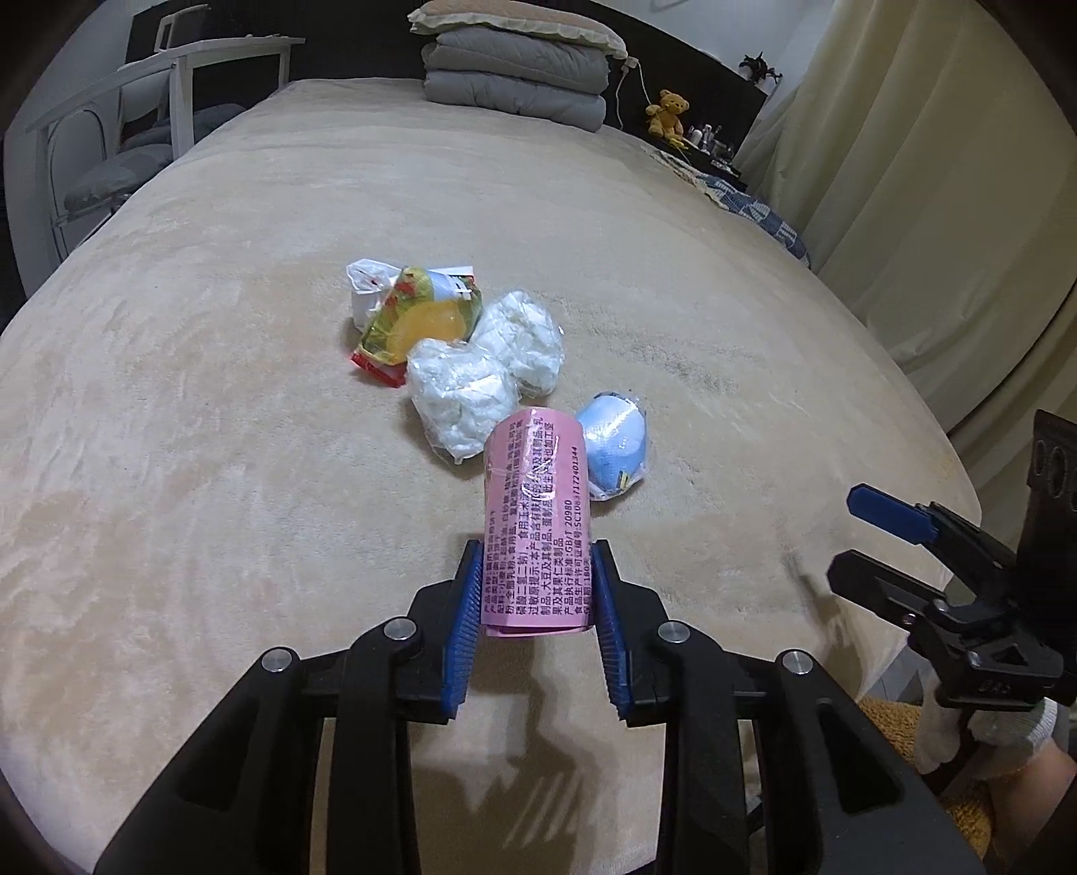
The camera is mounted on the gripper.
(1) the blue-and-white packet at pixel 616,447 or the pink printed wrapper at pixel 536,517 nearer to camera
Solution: pink printed wrapper
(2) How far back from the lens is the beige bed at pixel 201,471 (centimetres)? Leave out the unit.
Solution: 14.5
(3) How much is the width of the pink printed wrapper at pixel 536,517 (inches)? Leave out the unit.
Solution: 1.1
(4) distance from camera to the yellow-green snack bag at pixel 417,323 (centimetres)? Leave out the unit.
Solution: 18.9
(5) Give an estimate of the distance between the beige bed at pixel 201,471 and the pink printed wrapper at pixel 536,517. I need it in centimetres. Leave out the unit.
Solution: 16.0
